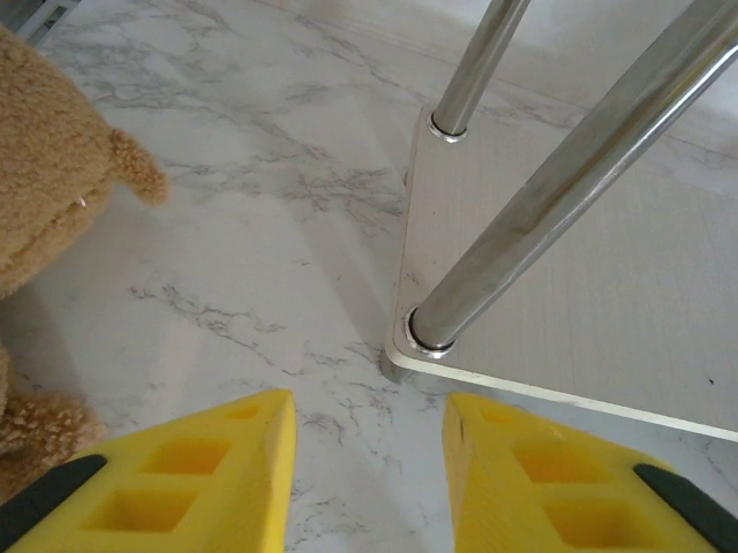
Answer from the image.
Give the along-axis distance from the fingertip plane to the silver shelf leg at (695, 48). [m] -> Around 0.033 metres to go.
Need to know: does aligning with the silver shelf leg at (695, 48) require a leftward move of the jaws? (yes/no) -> No
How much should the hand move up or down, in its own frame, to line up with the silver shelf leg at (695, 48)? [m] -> You'd move 0.068 metres up.
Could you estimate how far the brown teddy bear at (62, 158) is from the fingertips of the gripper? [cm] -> Around 21.7 centimetres, I'd say.
